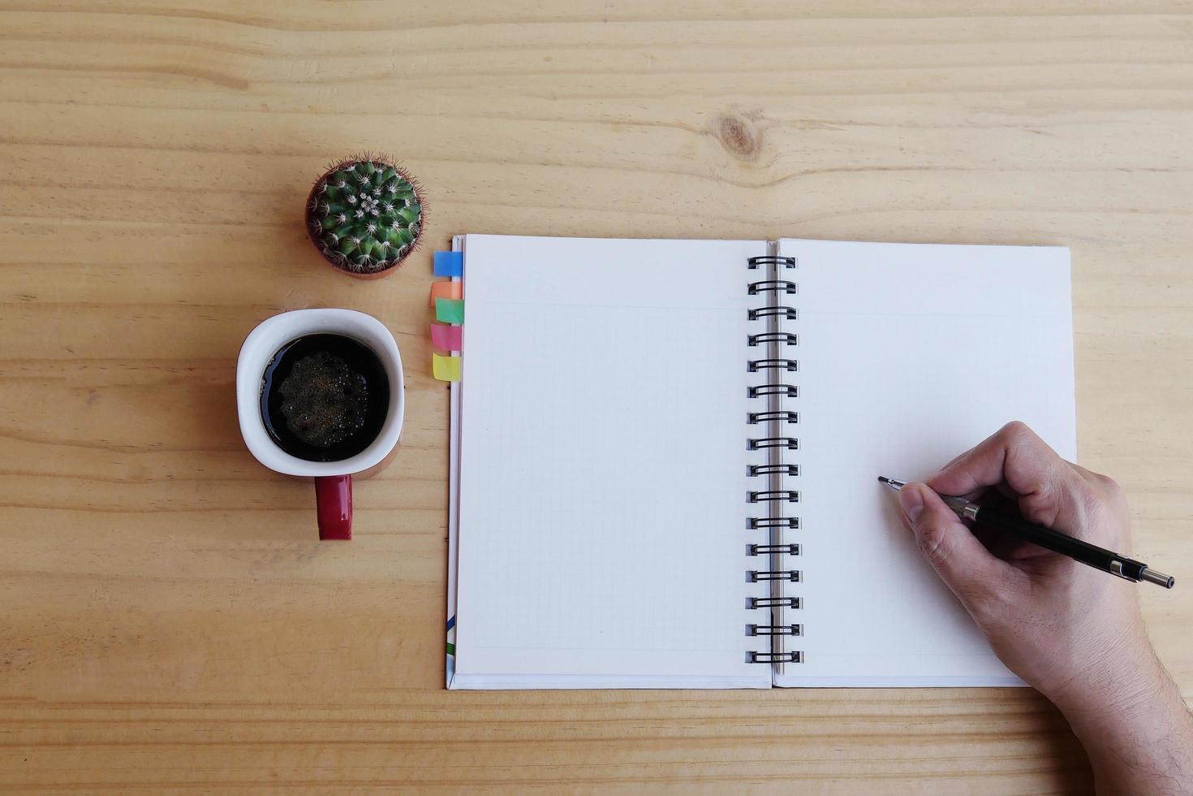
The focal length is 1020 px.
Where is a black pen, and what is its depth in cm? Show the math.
Position in the image: (1053, 539)
Edge pixels: (878, 478), (1174, 582)
Apparent span = √((1174 − 878)² + (582 − 478)²) = 314 px
Actual span ≈ 14.0 cm
Depth = focal length × actual span / apparent span = 1020 × 14.0 / 314 = 45.5 cm
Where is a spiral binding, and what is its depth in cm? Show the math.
Position in the image: (774, 455)
Edge pixels: (771, 254), (774, 663)
Apparent span = √((774 − 771)² + (663 − 254)²) = 409 px
Actual span ≈ 20.0 cm
Depth = focal length × actual span / apparent span = 1020 × 20.0 / 409 = 49.9 cm
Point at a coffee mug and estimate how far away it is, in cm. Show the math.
Position in the image: (303, 467)
Edge pixels: (303, 309), (339, 538)
Apparent span = √((339 − 303)² + (538 − 309)²) = 232 px
Actual span ≈ 10.0 cm
Depth = focal length × actual span / apparent span = 1020 × 10.0 / 232 = 44.0 cm
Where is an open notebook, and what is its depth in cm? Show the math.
Position in the image: (729, 455)
Edge pixels: (452, 531), (1068, 364)
Apparent span = √((1068 − 452)² + (531 − 364)²) = 638 px
Actual span ≈ 31.1 cm
Depth = focal length × actual span / apparent span = 1020 × 31.1 / 638 = 49.7 cm
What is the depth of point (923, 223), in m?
0.516
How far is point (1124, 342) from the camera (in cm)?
51.9
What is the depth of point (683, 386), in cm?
50.0
